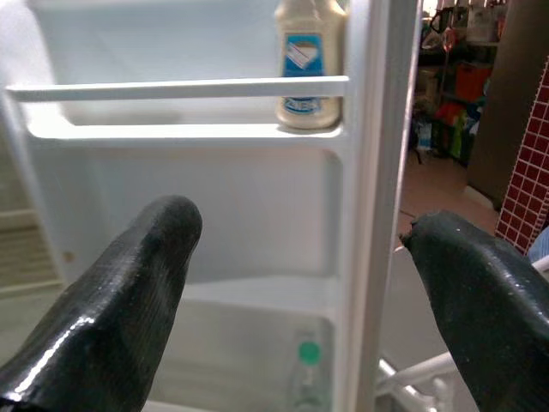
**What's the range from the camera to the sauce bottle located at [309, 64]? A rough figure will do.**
It's roughly 28cm from the lens.

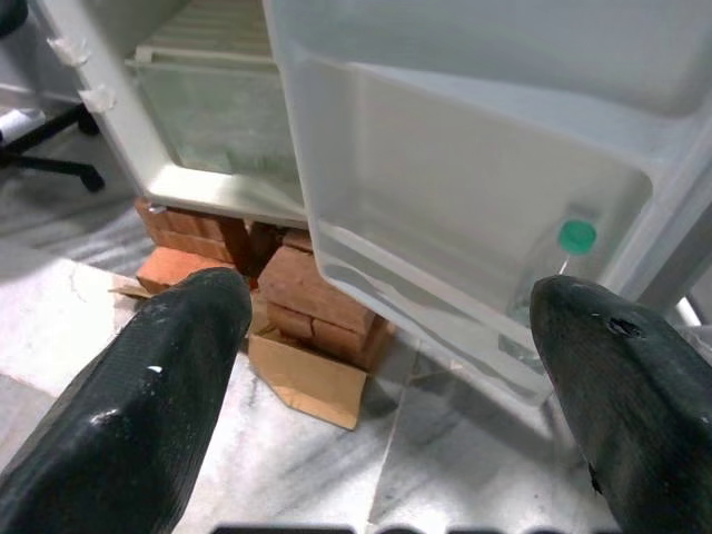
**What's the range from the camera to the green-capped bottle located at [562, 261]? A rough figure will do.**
It's roughly 43cm from the lens.

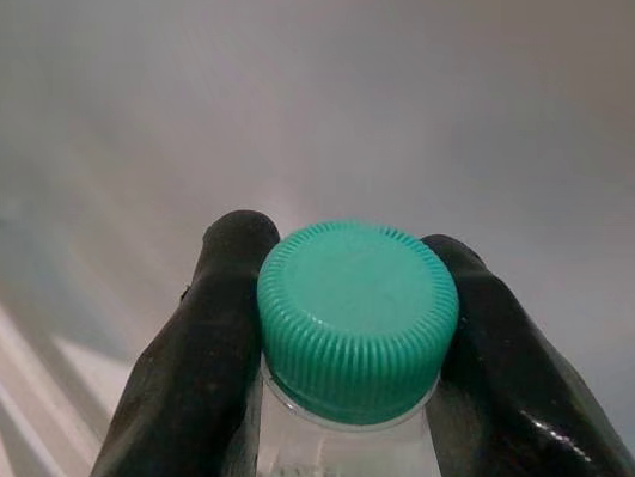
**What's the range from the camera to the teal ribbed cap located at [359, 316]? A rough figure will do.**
It's roughly 7cm from the lens.

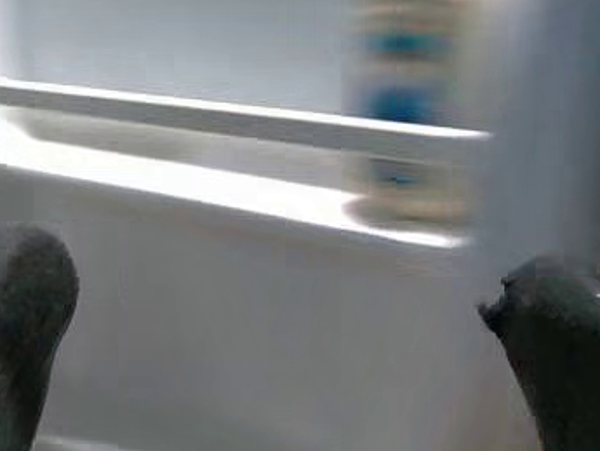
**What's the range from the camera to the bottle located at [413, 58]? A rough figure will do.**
It's roughly 31cm from the lens.

